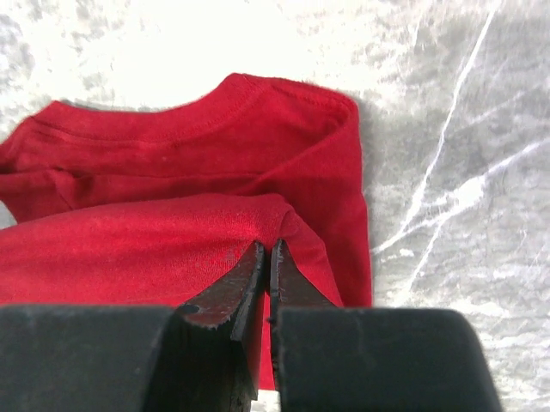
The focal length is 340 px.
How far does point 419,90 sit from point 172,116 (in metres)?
0.151

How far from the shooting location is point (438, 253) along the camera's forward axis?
0.216 meters

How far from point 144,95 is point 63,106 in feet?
0.208

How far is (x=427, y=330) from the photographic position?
3.2cm

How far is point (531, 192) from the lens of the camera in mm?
191

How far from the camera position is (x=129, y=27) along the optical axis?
0.207 m

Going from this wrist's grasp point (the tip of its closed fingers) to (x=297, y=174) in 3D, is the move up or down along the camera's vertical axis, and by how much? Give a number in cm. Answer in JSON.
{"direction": "up", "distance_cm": 3.6}

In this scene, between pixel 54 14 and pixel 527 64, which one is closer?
pixel 527 64

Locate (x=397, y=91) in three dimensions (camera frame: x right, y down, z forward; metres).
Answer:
(0.065, -0.063, 0.188)

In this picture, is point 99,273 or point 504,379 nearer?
point 99,273

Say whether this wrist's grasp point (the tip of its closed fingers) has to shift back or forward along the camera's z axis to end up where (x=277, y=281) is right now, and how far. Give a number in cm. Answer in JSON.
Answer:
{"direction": "back", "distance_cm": 5.4}

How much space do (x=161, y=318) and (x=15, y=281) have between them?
24.7cm

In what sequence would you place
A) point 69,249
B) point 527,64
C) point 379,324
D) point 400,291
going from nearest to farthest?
point 379,324
point 527,64
point 69,249
point 400,291

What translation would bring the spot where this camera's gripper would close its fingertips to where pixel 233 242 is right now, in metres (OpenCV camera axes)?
(-0.018, 0.000, 0.011)

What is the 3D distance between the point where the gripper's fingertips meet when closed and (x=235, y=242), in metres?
0.020

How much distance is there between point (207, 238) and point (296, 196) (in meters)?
0.064

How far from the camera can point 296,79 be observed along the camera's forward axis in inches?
7.77

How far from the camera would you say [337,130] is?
0.190m

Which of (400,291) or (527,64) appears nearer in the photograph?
(527,64)

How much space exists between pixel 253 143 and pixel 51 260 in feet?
0.471

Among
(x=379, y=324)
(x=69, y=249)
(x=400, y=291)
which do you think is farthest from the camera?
(x=400, y=291)

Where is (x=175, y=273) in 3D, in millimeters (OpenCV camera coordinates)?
(-55, 36, 174)

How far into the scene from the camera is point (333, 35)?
0.608 feet

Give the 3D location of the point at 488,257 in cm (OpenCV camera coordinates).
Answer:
(12.9, 3.3, 21.0)

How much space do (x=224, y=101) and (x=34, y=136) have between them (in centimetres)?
14.9

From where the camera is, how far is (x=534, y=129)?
180mm

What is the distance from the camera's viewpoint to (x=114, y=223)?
0.183m
